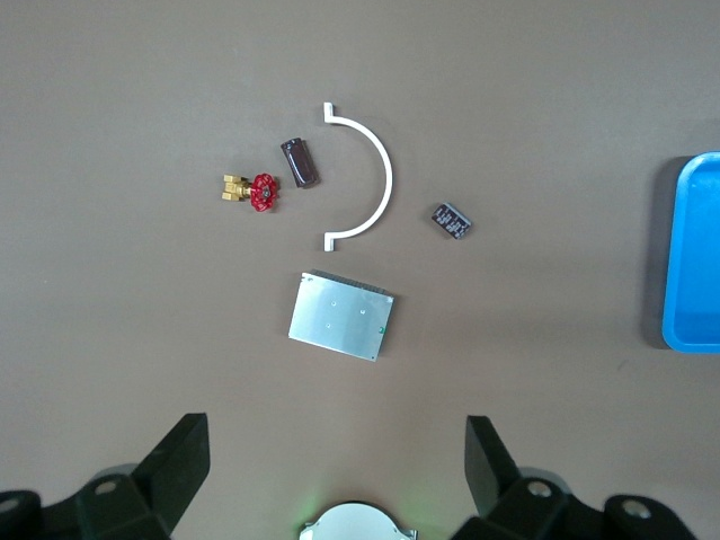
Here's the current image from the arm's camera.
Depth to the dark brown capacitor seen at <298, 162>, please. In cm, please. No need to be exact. 59 cm from the camera.
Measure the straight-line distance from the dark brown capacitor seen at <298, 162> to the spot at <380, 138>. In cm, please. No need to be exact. approx 12 cm
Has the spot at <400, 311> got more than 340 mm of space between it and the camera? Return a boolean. true
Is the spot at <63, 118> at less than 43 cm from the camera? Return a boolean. false
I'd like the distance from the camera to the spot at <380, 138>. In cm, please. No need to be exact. The spot at <380, 138> sits about 59 cm away.
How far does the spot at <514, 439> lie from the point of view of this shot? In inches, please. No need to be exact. Close to 26 in.
